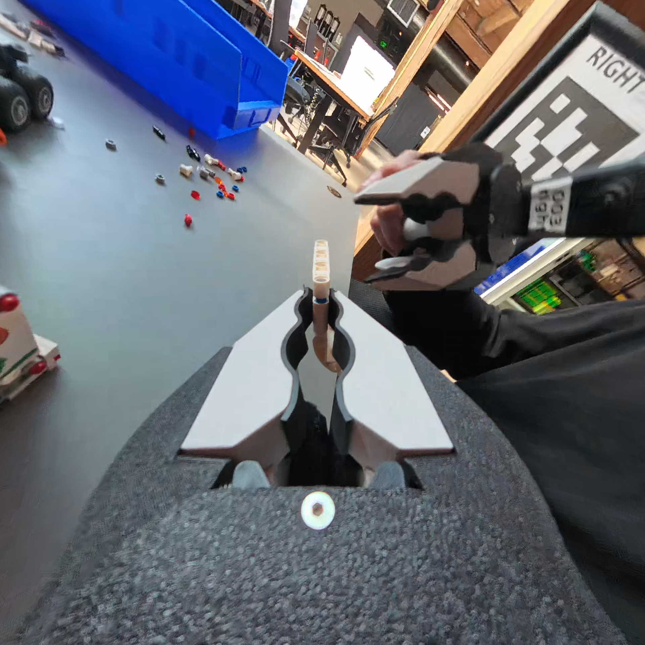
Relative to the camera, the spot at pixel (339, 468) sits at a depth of seven inches.
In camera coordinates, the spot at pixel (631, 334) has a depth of eleven inches.
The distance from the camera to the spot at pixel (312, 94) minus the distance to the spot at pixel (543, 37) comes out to one hundred seven inches.
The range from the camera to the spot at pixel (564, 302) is one hundred sixty-five inches.
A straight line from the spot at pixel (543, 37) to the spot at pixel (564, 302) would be one hundred ninety-six inches long.
